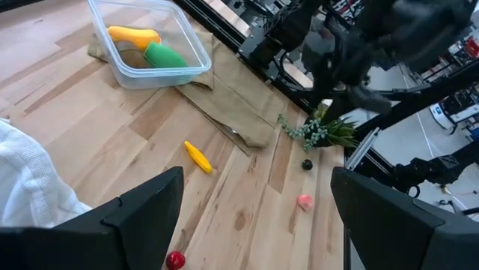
The alignment correction needed for the red berry at pixel column 175, row 258 in the gripper's own frame is 9.3 centimetres to the left and 19.1 centimetres down.
Relative to the gripper, the white checked cloth at pixel column 40, row 203 is on the left.
The axial distance from the jaws to the white checked cloth at pixel column 40, row 203 is 8.9 centimetres.
The forward distance from the fingertips along the approach axis to the red berry at pixel column 175, row 258 is 13.6 centimetres.
Seen from the wrist camera, the white checked cloth at pixel column 40, row 203 sits off the gripper axis vertically, at 7.7 centimetres down.
